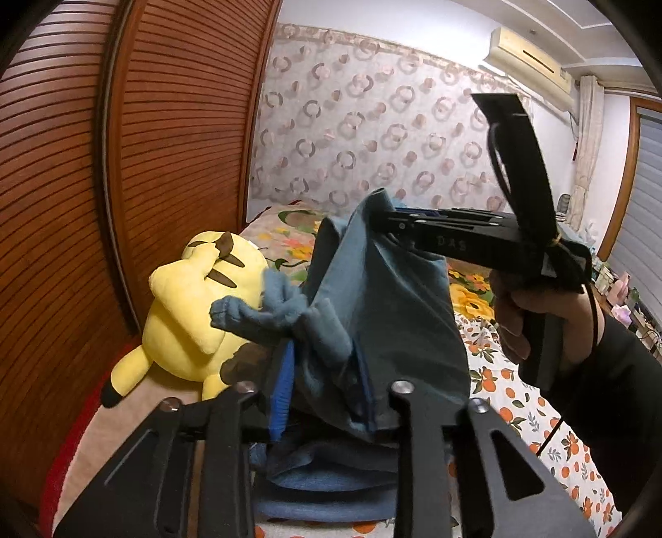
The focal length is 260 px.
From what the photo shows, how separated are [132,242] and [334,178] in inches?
61.85

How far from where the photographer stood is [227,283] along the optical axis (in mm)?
503

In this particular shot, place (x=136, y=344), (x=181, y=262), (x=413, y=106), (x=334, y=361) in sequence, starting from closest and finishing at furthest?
(x=334, y=361), (x=181, y=262), (x=136, y=344), (x=413, y=106)

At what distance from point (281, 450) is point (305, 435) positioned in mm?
16

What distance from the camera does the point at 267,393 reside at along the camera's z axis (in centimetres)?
7.1

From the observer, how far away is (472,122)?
134.6cm

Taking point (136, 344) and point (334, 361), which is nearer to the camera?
point (334, 361)

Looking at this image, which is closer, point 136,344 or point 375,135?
point 136,344

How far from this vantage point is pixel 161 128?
17.22 inches

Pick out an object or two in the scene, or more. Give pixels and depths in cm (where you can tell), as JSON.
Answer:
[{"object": "blue-grey pants", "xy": [385, 298], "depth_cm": 15.0}, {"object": "orange-print sheet", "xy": [531, 407]}, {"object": "yellow plush toy", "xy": [195, 306], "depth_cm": 39.2}, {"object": "patterned curtain", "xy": [372, 124], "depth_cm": 152.4}]

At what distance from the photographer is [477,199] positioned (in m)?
1.652

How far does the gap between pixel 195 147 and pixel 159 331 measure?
0.524 metres

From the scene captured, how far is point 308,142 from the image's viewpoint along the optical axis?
1669 mm

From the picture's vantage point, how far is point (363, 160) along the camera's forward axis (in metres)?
1.680

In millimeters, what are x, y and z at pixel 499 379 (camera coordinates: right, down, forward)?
(254, 146, 284)

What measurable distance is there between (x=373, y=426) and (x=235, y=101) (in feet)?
3.166

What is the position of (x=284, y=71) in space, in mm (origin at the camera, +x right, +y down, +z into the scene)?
(-284, -1489, 1378)

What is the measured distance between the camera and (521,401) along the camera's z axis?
0.251 m
